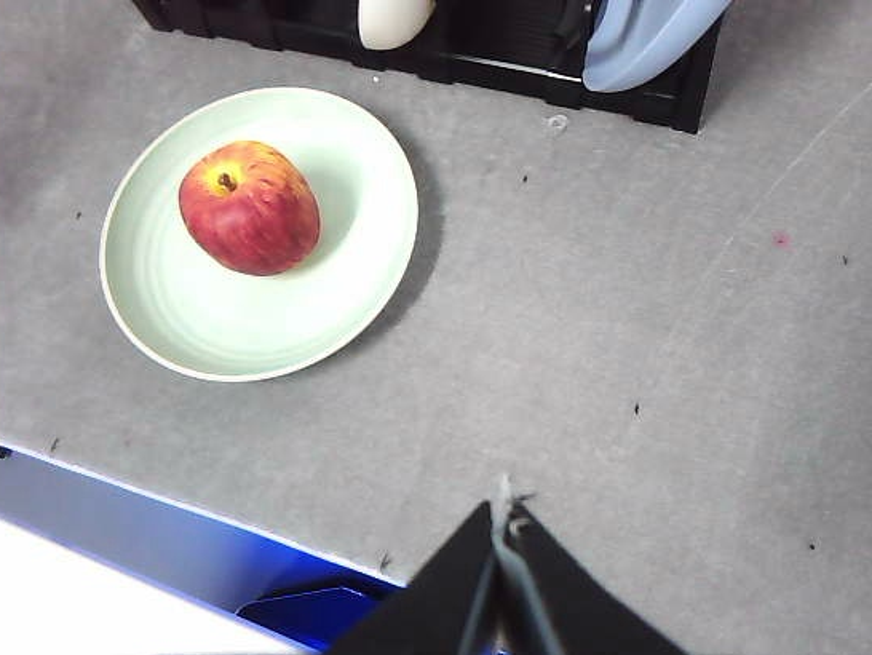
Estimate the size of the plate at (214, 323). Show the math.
Actual span ~ 19.8 cm
Edges: (110, 309), (406, 161)
Span in pixels = sqrt((406 - 110)**2 + (309 - 161)**2) = 331 px
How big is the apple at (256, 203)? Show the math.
Actual span ~ 6.8 cm
Edges: (208, 252), (293, 166)
Span in pixels = sqrt((293 - 208)**2 + (252 - 166)**2) = 121 px
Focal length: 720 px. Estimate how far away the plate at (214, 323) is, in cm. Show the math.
Depth = focal length * actual span / span in pixels = 720 * 19.8 / 331 = 43.1 cm
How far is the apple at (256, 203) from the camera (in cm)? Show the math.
Depth = focal length * actual span / span in pixels = 720 * 6.8 / 121 = 40.5 cm
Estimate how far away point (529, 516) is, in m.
0.12
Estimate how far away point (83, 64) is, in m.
0.53
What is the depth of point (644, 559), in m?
0.38
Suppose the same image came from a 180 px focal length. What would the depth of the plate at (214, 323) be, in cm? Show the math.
Depth = focal length * actual span / span in pixels = 180 * 19.8 / 331 = 10.8 cm
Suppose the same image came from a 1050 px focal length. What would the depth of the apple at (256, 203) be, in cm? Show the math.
Depth = focal length * actual span / span in pixels = 1050 * 6.8 / 121 = 59.0 cm
